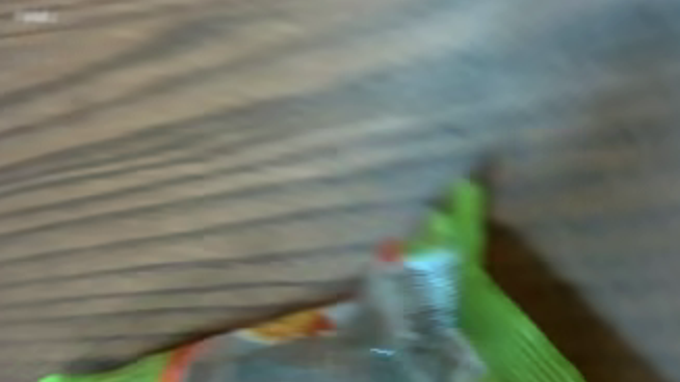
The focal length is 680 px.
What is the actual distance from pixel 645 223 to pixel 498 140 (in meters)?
0.039

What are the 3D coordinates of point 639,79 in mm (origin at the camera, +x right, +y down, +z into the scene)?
(66, -24, 151)

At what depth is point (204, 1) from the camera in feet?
0.598

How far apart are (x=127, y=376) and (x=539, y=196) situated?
13.5cm

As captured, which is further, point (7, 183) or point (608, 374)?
point (7, 183)

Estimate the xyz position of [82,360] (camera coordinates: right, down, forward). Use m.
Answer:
(-0.086, 0.057, 0.221)

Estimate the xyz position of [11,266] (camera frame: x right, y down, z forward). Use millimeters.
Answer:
(-111, 26, 223)

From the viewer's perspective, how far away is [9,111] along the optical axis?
0.693ft

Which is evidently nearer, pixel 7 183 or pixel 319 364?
pixel 319 364

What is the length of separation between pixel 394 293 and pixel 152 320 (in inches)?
3.22

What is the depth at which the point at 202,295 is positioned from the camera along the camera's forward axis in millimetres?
199

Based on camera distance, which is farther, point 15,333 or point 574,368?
point 15,333

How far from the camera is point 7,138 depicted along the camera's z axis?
0.214 m

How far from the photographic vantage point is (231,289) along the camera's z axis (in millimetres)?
196

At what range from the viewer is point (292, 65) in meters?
0.177

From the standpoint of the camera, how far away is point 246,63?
0.595ft

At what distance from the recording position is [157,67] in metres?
0.191

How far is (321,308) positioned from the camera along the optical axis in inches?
7.34

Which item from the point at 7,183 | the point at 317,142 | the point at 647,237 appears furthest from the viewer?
the point at 7,183

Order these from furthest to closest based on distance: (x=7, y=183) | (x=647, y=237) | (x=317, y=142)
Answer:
1. (x=7, y=183)
2. (x=317, y=142)
3. (x=647, y=237)

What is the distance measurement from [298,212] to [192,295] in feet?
0.148

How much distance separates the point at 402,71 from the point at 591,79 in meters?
0.044

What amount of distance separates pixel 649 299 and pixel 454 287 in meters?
0.045
